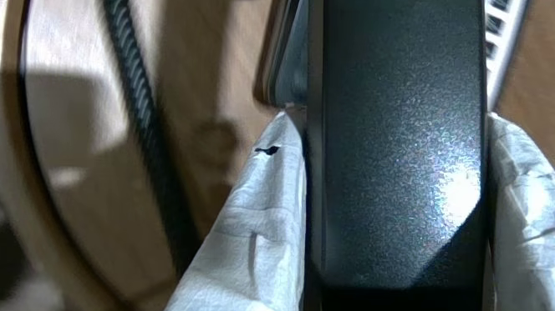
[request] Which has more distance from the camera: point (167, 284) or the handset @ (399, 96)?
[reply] That's point (167, 284).
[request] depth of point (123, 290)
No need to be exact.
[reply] 308 millimeters from the camera.
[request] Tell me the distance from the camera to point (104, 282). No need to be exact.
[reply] The camera is 296 millimeters from point (104, 282).
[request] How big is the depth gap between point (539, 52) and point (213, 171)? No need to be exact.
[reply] 92 millimeters, approximately.
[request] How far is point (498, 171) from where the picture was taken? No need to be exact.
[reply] Approximately 89 millimeters.
